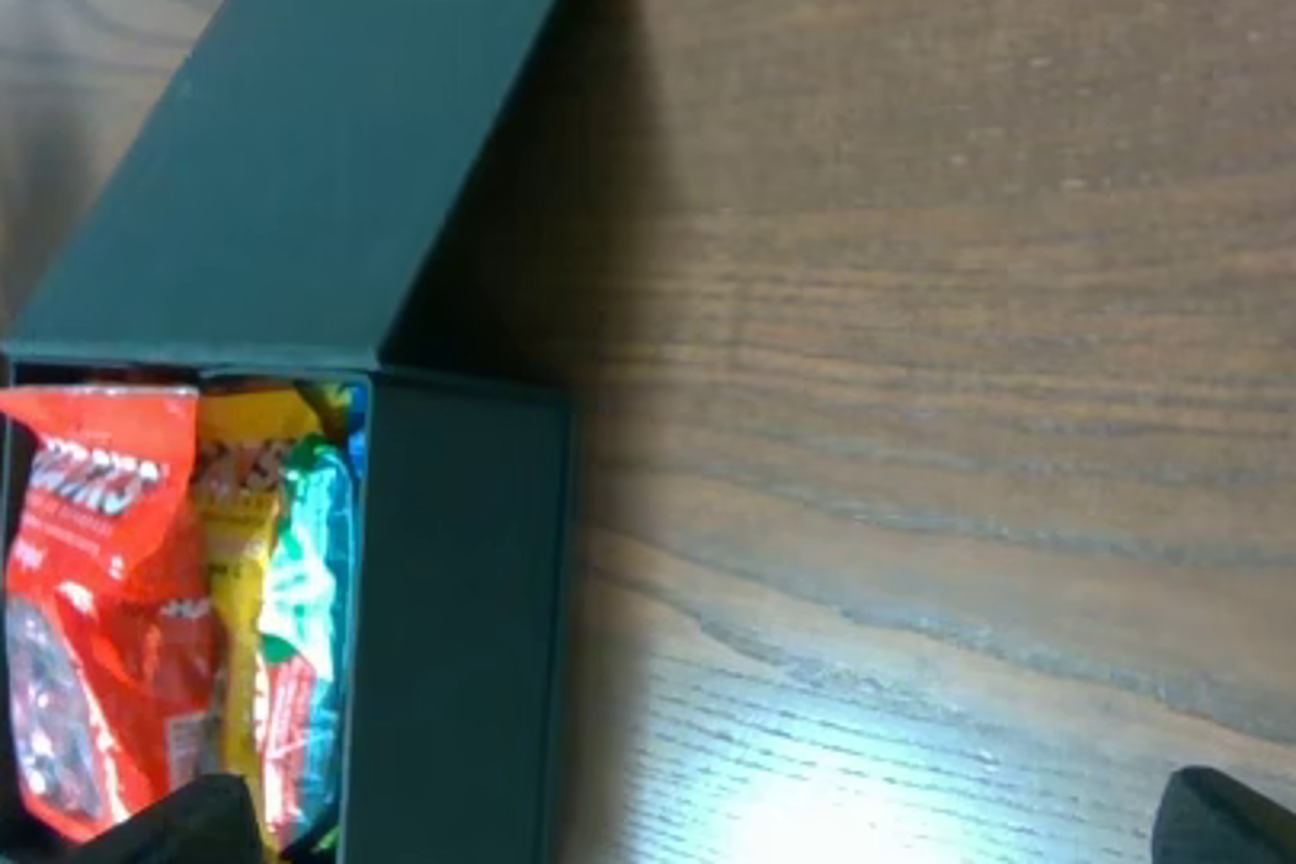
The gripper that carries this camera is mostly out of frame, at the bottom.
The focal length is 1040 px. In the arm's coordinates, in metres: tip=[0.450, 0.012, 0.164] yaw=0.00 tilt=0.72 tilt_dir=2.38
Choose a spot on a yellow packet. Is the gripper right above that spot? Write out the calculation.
Yellow packet: pixel (248, 424)
Where the gripper would land: (1092, 652)
Offset right in the picture ≈ -0.251 m
Offset up in the picture ≈ 0.061 m
Picture right, in the arm's axes = (cos(yaw), sin(yaw)) = (cos(0.00), sin(0.00)) = (1.000, 0.000)
Picture up, in the arm's axes = (-sin(yaw), cos(yaw)) = (0.000, 1.000)
Move = offset right * picture right + offset up * picture up = -0.251 * (1.000, 0.000) + 0.061 * (0.000, 1.000) = (-0.251, 0.061) m
Goal = tip + move = (0.450, 0.012) + (-0.251, 0.061) = (0.199, 0.073) m
Length of the move = sqrt((-0.251)^2 + 0.061^2) = 0.258 m
Lined up (within 0.02 m)? 0.258 >= 0.02, so no
